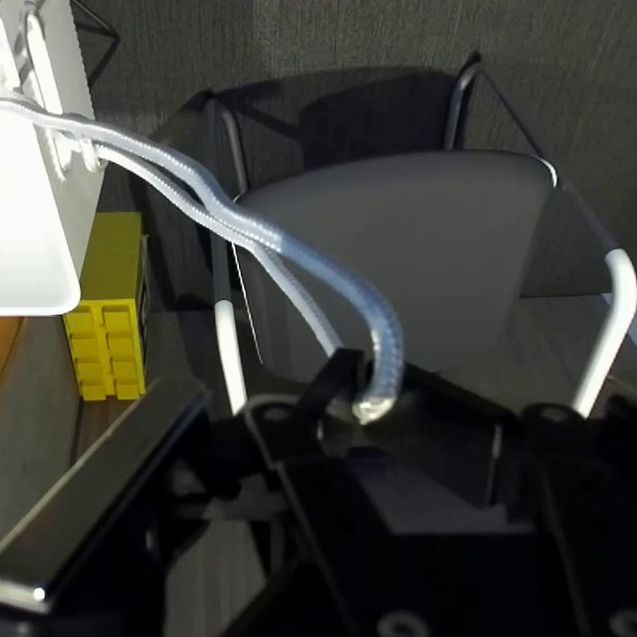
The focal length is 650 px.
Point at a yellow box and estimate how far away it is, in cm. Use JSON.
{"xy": [106, 301], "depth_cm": 127.6}
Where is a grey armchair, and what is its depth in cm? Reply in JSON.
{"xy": [395, 239], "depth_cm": 99.6}
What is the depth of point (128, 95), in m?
1.282
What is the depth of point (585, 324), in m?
1.622
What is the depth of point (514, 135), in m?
1.375
